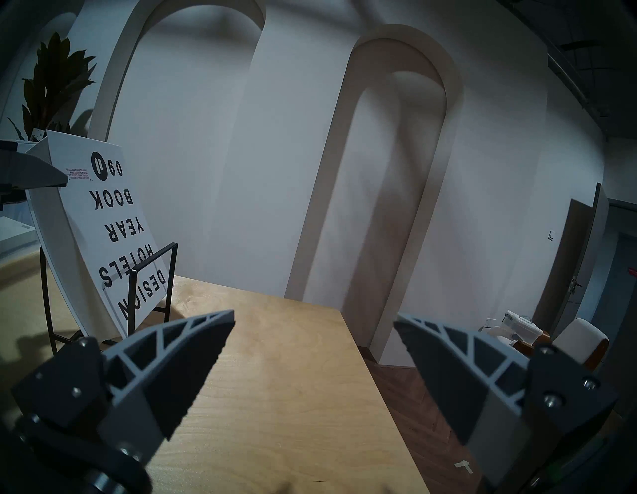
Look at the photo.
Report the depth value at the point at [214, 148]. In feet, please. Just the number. 4
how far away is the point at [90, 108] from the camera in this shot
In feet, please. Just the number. 3
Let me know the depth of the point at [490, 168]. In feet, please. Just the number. 5
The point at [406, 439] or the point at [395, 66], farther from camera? point at [395, 66]
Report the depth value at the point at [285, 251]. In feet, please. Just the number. 5
